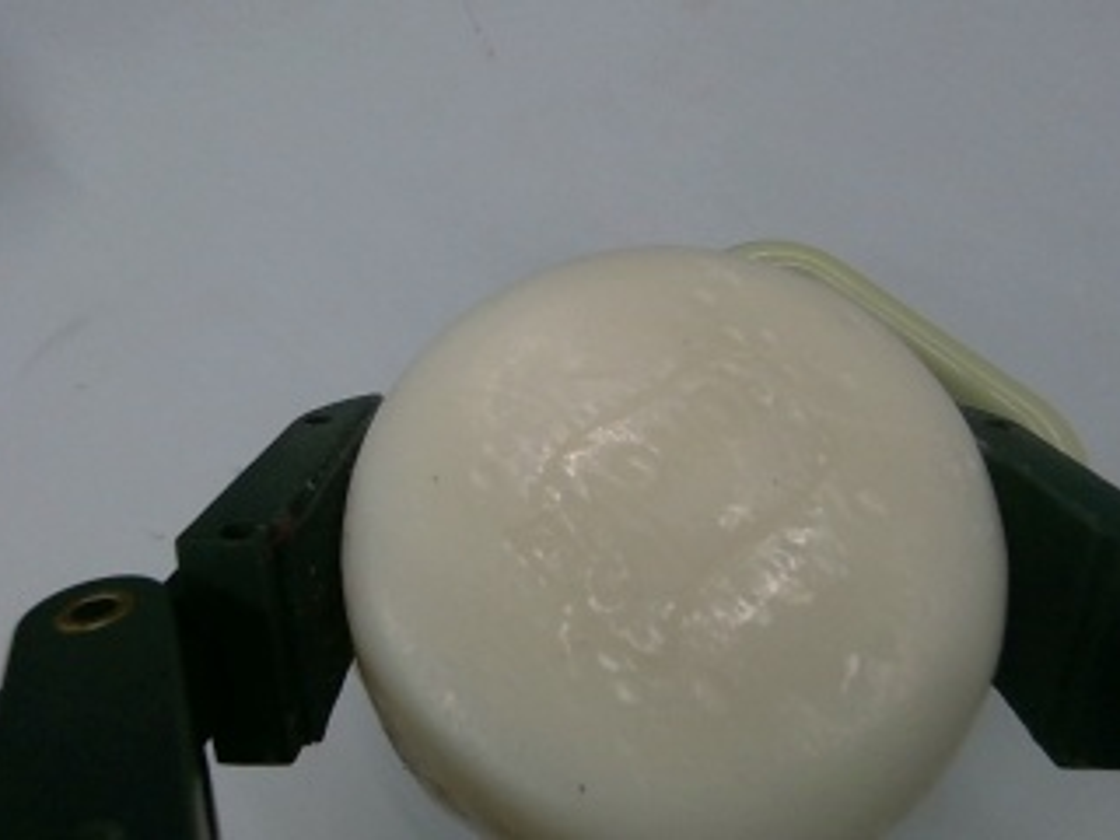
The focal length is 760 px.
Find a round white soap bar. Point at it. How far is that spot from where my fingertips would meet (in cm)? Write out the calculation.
Where the fingertips would meet: pixel (643, 464), depth ≈ 11.2 cm
Round white soap bar: pixel (673, 561), depth ≈ 6.8 cm
Forward = object depth − fingertip depth = 6.8 − 11.2 = -4.4 cm
Right of the fingertips ≈ -0.1 cm
Down from the fingertips ≈ 0.6 cm
Distance = √(forward² + right² + down²) = √((-4.4)² + (-0.1)² + 0.6²) = 4.4 cm
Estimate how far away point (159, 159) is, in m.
0.230
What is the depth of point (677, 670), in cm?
6.4
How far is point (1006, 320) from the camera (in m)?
0.187
